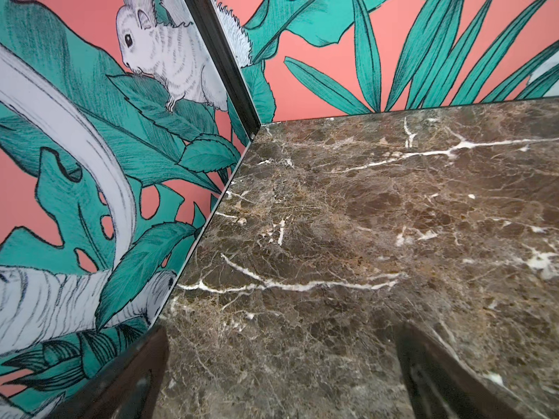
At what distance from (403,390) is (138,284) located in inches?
13.17

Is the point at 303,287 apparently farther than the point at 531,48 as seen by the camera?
No

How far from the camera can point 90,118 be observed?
27.2 centimetres

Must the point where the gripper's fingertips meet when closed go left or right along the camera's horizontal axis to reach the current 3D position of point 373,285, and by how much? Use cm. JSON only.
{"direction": "right", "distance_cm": 10.2}

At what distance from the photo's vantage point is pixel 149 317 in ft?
1.156

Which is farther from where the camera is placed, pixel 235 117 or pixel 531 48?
pixel 235 117

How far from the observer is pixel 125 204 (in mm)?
315

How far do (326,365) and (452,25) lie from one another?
0.448 m

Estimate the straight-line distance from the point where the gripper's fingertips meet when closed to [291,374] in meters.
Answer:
0.171

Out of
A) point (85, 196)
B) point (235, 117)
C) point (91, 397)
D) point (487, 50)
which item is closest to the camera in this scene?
point (91, 397)

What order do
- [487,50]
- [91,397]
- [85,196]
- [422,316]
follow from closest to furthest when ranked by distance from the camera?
[91,397] → [422,316] → [85,196] → [487,50]

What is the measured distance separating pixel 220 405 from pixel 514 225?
347 mm

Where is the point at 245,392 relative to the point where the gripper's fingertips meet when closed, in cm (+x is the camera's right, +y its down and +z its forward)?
(-3.4, 12.1, 14.1)

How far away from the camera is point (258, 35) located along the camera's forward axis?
0.423m

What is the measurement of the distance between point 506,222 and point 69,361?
50.4 cm

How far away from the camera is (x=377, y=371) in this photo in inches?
8.42

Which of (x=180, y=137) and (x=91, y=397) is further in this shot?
(x=180, y=137)

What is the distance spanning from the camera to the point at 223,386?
0.805 feet

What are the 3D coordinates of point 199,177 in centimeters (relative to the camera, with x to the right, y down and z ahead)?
(-14.6, -5.5, 42.8)

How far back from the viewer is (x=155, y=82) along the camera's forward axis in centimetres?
34.3

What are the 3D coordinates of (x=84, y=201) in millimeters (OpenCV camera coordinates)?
(-225, -9, 272)

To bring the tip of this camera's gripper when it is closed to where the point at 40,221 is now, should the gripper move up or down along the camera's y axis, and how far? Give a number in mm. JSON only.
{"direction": "up", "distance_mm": 36}

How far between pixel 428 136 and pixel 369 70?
15.1 centimetres

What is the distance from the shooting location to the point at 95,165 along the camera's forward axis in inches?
11.00

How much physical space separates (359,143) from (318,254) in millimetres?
203

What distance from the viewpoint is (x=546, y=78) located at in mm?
337

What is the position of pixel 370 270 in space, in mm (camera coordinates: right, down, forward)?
(103, 64, 268)
